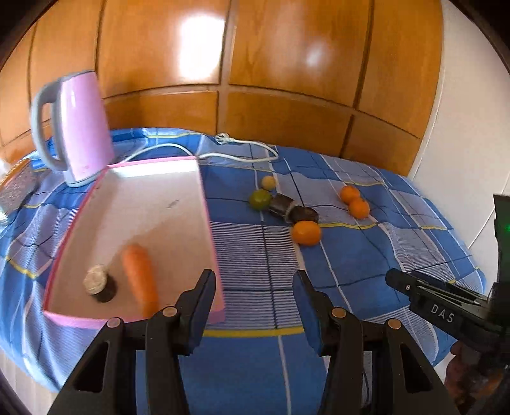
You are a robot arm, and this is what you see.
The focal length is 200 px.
Reading the photo row by row from the bottom, which of the carrot or the green fruit located at (x=259, y=199) would you reach first?
Options: the carrot | the green fruit
the carrot

Which would a lidar pulse from the camera bounce back from sooner: the green fruit located at (x=259, y=199) or the carrot?
Options: the carrot | the green fruit
the carrot

Moving the carrot which way, right or left, would make it less off-centre in the picture?
Options: left | right
right

A robot reported the green fruit located at (x=259, y=199) as the more distant object compared with the carrot. Was that report accurate?
Options: no | yes
yes

Of the carrot or the green fruit located at (x=259, y=199), which would a left-moving sweep hit last?
Options: the carrot | the green fruit
the carrot

If a horizontal line sweeps down the photo from its top edge, which would it touch first, the carrot or the small yellowish fruit located at (x=268, y=182)?
Options: the carrot | the small yellowish fruit
the small yellowish fruit

